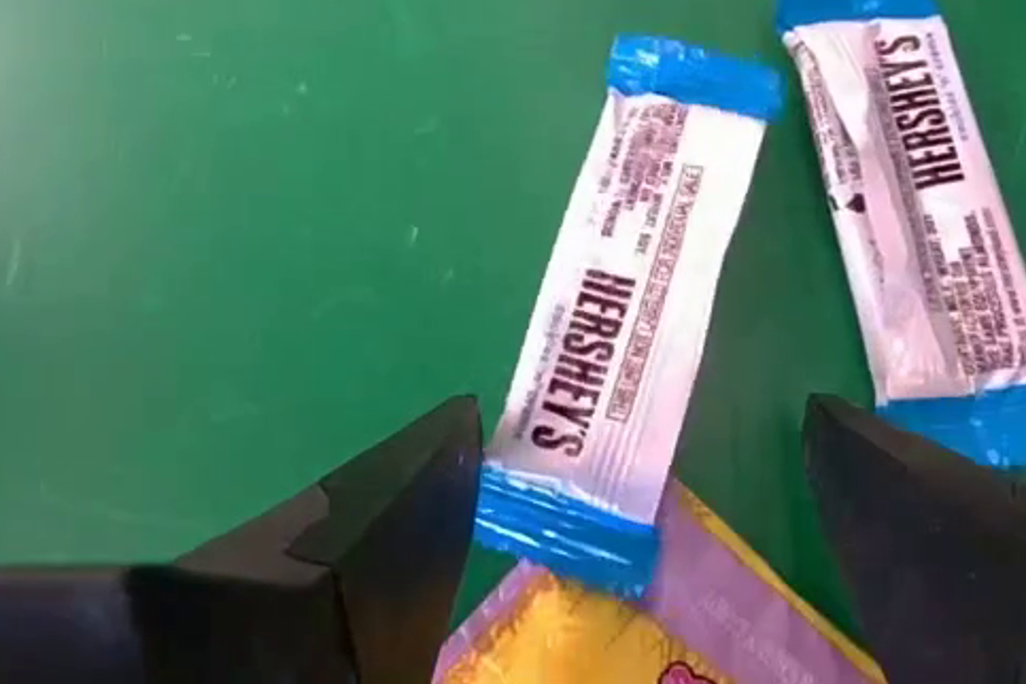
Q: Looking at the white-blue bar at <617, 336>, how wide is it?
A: 3 cm.
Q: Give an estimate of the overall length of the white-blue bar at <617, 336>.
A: 9 cm.
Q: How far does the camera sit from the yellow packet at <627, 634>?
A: 10 cm.
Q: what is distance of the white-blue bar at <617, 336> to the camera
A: 11 cm.
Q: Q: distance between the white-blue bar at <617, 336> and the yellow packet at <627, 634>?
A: 4 cm.
